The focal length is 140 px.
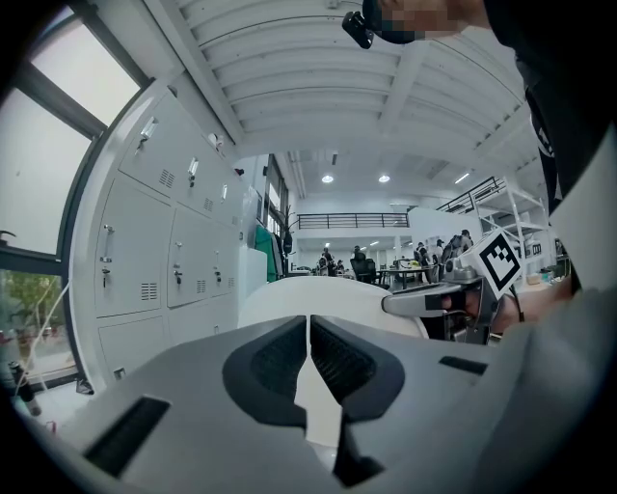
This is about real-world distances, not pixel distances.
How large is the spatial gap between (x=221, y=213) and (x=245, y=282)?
0.537 meters

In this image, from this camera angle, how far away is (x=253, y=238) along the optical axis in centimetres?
148.9

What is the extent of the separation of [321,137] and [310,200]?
13.415 ft

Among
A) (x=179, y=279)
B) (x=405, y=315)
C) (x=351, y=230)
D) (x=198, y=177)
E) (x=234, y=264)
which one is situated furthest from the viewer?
(x=351, y=230)

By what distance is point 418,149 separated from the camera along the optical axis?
60.79 inches

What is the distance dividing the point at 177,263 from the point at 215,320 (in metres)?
0.430

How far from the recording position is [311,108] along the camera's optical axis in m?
1.394

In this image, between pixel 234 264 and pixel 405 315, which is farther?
pixel 234 264

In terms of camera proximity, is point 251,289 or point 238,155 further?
point 238,155

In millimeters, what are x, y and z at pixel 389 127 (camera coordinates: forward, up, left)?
(1405, 1478, -1042)

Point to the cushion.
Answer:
(328, 299)

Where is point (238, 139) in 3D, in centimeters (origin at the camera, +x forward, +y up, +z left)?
(155.2, 136.8, 88.6)

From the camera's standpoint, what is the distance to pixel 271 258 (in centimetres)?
196.6

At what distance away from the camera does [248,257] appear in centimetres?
111.6

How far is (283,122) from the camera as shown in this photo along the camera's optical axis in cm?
154.5

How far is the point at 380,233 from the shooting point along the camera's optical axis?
203.32 inches

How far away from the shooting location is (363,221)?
17.338 feet

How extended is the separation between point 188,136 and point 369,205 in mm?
5777
